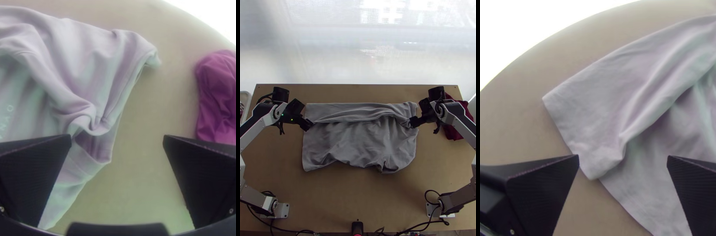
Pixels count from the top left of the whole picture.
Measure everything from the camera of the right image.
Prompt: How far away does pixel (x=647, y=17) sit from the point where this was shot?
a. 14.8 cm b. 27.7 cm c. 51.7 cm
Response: b

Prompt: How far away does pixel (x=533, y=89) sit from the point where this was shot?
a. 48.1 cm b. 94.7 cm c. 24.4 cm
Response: c

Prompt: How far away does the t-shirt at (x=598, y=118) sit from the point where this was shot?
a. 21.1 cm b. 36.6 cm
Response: a

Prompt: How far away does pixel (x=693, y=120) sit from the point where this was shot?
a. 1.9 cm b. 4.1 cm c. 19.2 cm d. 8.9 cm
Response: c

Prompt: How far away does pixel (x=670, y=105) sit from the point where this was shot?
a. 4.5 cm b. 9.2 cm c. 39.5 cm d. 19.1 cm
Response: d

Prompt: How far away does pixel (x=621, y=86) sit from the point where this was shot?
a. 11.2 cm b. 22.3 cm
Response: b

